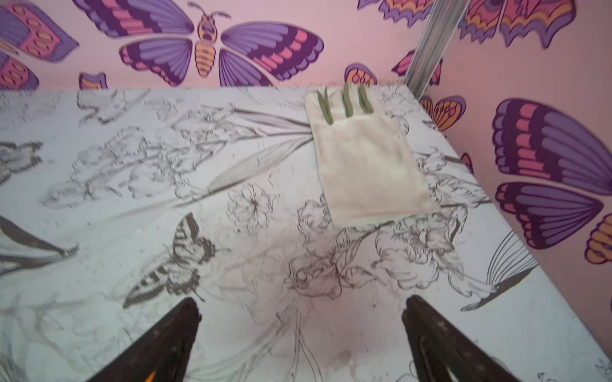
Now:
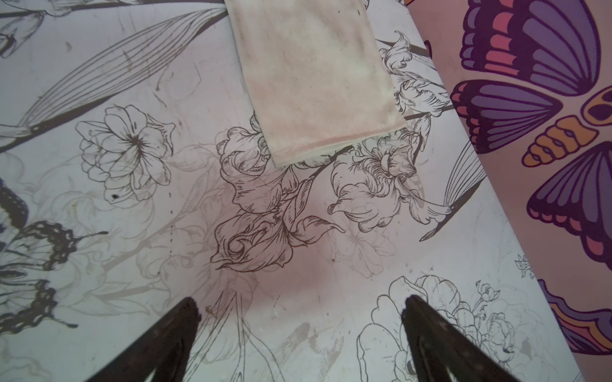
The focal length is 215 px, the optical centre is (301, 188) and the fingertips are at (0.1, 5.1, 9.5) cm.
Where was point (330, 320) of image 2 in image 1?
[369, 356]
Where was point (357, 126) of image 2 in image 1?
[396, 207]
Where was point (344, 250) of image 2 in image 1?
[384, 299]
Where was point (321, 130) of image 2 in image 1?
[368, 207]
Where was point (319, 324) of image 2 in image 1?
[359, 356]
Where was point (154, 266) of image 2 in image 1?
[250, 276]
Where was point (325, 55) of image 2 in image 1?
[374, 161]
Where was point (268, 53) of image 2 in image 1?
[335, 160]
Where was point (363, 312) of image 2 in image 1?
[401, 361]
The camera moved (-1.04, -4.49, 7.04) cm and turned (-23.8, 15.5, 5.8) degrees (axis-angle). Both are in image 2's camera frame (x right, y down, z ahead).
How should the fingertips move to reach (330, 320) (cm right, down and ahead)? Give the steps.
Same point in image 1: (369, 356)
Lens distortion: small
Without the rotation = (369, 356) rotated by (23.8, -15.5, -5.8) degrees = (311, 235)
Disparity in y = 235 - 320 = -85 px
Pixels from centre = 235 - 188 = 47 px
Depth = (focal length * move down - pixels from centre * move ahead) / disparity = (215 * (-4.49) - 47 * 7.04) / (-85) = (-965.35 - 330.88) / (-85) = -1296.23 / (-85) = 15.2 cm
Right of the camera ≈ 2.0 cm
Down from the camera ≈ 8.7 cm
Offset = (right, down, depth) - fingertips = (2.0, 8.7, 15.2) - (0.1, 5.1, 9.5) = (1.9, 3.6, 5.7) cm
Between the fingers? no
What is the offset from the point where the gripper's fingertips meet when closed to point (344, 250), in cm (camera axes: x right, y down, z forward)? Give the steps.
Same point in image 1: (384, 299)
Lens distortion: small
Without the rotation = (384, 299) rotated by (23.8, -15.5, -5.8) degrees = (321, 193)
Disparity in y = 193 - 250 = -57 px
Pixels from centre = 193 - 188 = 5 px
Depth = (focal length * move down - pixels from centre * move ahead) / disparity = (215 * (-4.49) - 5 * 7.04) / (-57) = (-965.35 - 35.2) / (-57) = -1000.55 / (-57) = 17.6 cm
Right of the camera ≈ 3.5 cm
Down from the camera ≈ 4.7 cm
Offset = (right, down, depth) - fingertips = (3.5, 4.7, 17.6) - (0.1, 5.1, 9.5) = (3.4, -0.4, 8.1) cm
Between the fingers? no
